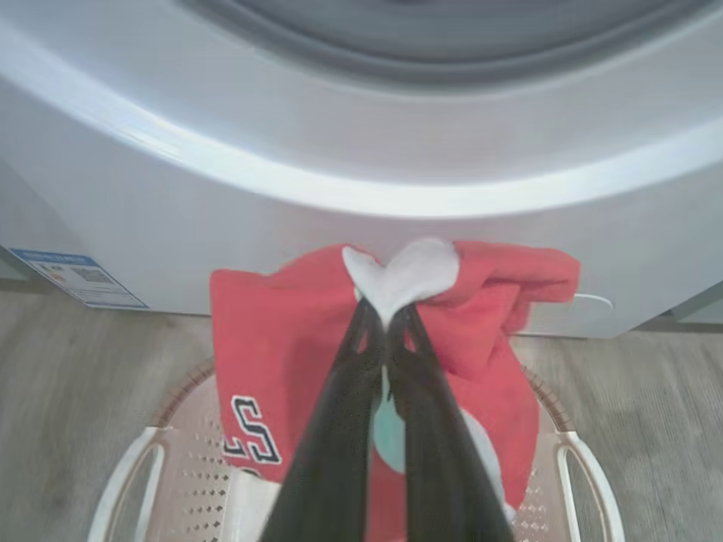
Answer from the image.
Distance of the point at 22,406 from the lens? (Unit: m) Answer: ~0.418 m
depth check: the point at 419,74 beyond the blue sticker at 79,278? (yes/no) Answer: no
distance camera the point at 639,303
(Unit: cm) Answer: ~33.5 cm
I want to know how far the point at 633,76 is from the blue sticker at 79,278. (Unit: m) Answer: ~0.460 m
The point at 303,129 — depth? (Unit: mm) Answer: ~211 mm
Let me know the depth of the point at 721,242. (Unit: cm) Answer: ~23.6 cm
